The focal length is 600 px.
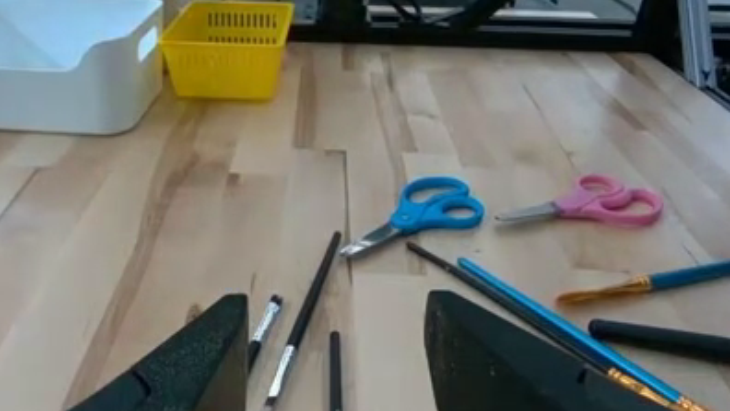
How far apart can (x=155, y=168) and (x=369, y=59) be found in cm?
31.9

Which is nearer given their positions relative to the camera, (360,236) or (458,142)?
(360,236)

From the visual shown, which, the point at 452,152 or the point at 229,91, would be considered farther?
the point at 229,91

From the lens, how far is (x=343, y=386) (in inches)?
11.03

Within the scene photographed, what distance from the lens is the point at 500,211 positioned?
426 millimetres

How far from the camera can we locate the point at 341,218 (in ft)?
1.319

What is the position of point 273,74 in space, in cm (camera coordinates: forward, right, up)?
(54.2, -8.5, 12.0)

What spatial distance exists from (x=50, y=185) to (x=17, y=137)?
9.5 centimetres

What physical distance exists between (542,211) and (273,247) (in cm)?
18.4

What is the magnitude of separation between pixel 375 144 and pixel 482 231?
0.441 ft

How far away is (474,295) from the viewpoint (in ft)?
1.138

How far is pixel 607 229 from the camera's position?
41.9cm

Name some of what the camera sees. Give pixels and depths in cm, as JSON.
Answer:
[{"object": "bins", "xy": [59, 74], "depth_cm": 43.7}]

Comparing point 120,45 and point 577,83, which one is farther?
point 577,83

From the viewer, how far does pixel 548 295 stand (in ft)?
1.159

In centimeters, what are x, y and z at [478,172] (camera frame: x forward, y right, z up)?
(47.1, 8.4, 2.5)

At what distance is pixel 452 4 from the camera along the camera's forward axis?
2.536ft

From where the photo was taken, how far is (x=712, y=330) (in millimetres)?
340
